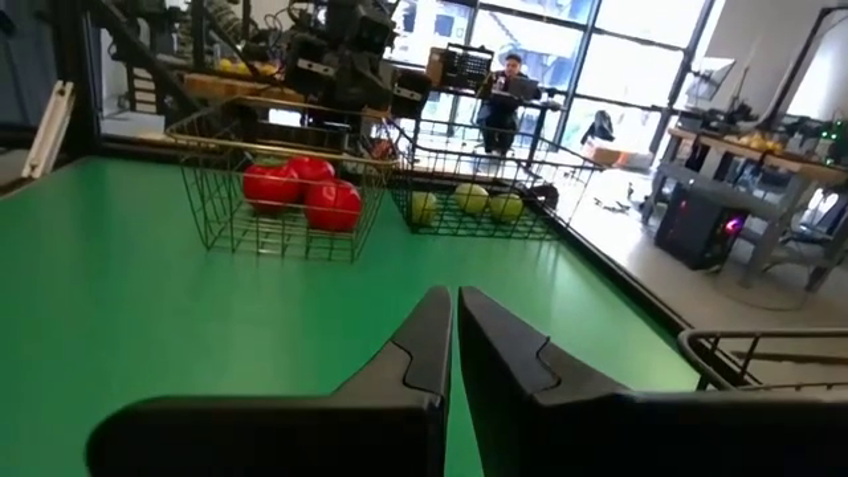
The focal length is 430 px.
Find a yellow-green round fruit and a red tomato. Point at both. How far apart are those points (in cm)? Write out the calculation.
Yellow-green round fruit: pixel (469, 194), depth ≈ 70.4 cm
Red tomato: pixel (334, 200), depth ≈ 54.2 cm
Difference in the image plane ≈ 19.0 cm
Depth difference = 70.4 - 54.2 = 16.2 cm
Distance = sqrt(difference in the image plane^2 + depth difference^2) = sqrt(19.0^2 + 16.2^2) = 25.0 cm
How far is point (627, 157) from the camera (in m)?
4.228
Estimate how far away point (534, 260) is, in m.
0.593
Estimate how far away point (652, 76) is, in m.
4.210
